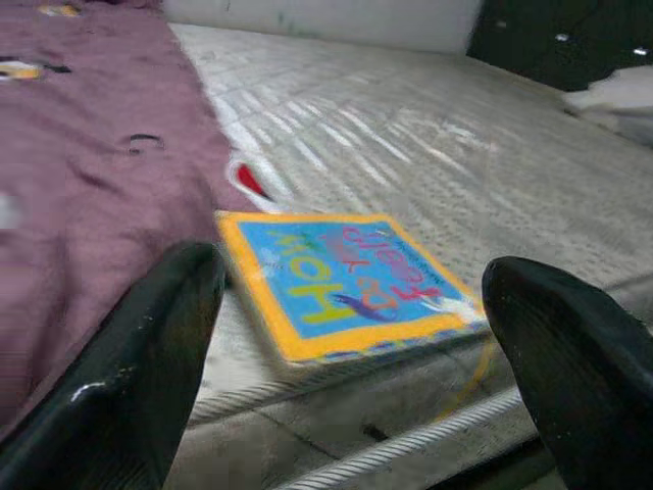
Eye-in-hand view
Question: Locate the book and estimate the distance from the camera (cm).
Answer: x=348, y=281, 31.7 centimeters

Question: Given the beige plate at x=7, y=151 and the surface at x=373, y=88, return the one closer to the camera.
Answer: No beige plate visible

